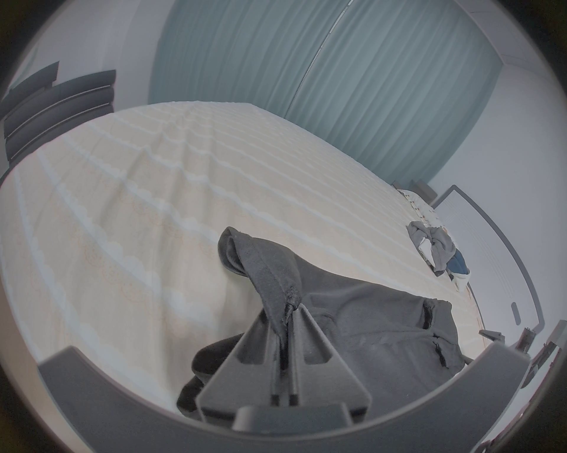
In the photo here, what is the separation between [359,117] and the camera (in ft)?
3.505

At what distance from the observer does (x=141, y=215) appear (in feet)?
0.442

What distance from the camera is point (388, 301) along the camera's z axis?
222 millimetres

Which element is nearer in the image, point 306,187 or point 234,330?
point 234,330

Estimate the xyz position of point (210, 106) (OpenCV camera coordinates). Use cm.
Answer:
(-32.5, -54.4, 54.1)

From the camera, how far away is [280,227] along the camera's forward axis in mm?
223

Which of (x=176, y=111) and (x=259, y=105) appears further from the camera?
(x=259, y=105)

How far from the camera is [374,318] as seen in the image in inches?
7.71

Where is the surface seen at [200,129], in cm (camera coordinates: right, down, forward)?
(-21.3, -25.3, 32.8)

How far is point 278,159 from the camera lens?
0.384 meters

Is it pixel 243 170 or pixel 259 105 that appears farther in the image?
pixel 259 105

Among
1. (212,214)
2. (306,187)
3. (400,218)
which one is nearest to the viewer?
(212,214)

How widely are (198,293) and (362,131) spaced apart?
1586 mm

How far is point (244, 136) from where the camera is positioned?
0.406m

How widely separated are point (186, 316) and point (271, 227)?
149 millimetres

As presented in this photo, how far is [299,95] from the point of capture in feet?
3.394

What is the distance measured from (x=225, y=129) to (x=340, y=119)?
1.181 metres

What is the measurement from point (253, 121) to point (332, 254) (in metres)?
0.654

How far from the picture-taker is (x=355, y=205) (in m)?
0.411

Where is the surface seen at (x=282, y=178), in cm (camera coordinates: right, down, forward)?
(0.1, -10.4, 32.3)

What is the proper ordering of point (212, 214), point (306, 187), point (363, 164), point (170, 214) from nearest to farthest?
point (170, 214) → point (212, 214) → point (306, 187) → point (363, 164)

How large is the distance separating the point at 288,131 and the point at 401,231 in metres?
0.682

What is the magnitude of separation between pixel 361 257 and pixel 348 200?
201mm
